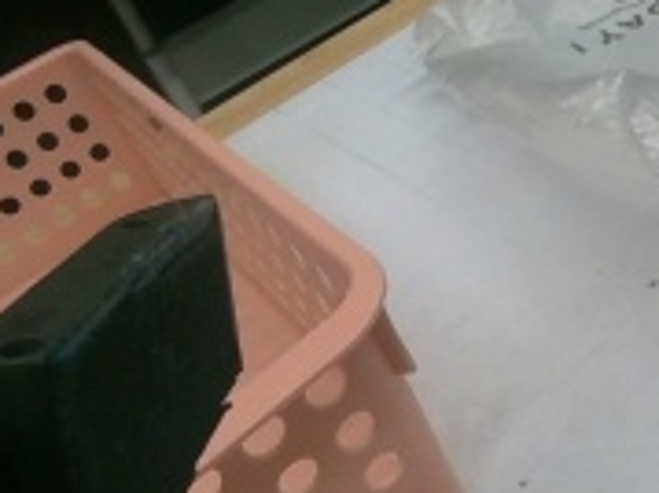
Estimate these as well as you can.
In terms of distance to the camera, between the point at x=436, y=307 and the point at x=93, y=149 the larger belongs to the point at x=93, y=149.
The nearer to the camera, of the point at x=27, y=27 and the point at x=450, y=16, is the point at x=450, y=16.
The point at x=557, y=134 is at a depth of thirty-two centimetres.
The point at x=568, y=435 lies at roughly twenty-one centimetres from the camera.
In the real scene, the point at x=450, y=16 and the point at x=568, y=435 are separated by twenty-three centimetres, point to point.
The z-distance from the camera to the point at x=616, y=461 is nineteen centimetres.
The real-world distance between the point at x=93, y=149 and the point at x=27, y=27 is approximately one hundred thirty-five centimetres.
